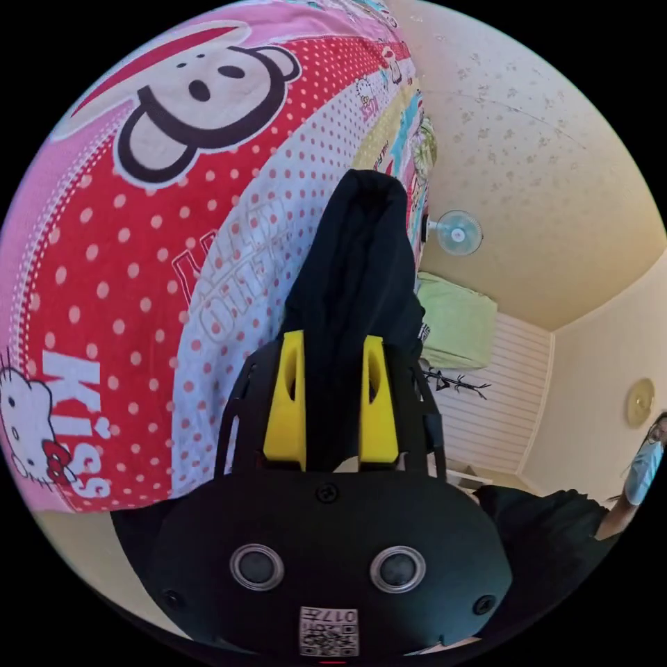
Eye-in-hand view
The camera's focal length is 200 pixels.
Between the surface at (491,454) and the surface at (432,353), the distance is 5 feet.
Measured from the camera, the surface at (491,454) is 6 feet away.
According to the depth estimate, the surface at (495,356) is 6 feet from the camera.
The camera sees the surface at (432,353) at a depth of 7 feet.
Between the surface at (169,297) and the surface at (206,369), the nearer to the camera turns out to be the surface at (169,297).
